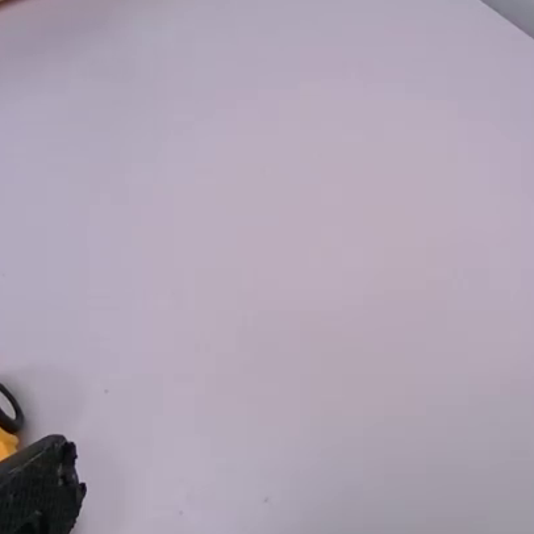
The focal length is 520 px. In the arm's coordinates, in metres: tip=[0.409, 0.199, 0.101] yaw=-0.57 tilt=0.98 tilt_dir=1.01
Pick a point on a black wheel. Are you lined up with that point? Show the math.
Black wheel: at (0, 403)
Going straight down, the gripper lands at: (330, 524)
Error right in the picture ≈ -0.145 m
Error up in the picture ≈ 0.046 m
Picture right, in the arm's axes = (cos(yaw), sin(yaw)) = (cos(-0.57), sin(-0.57)) = (0.842, -0.540)
Picture up, in the arm's axes = (-sin(yaw), cos(yaw)) = (0.540, 0.842)
Move = error right * picture right + error up * picture up = -0.145 * (0.842, -0.540) + 0.046 * (0.540, 0.842) = (-0.097, 0.117) m
Target = tip + move = (0.409, 0.199) + (-0.097, 0.117) = (0.312, 0.316) m
Length of the move = sqrt((-0.097)^2 + 0.117^2) = 0.152 m
Lined up (within 0.02 m)? 0.152 >= 0.02, so no
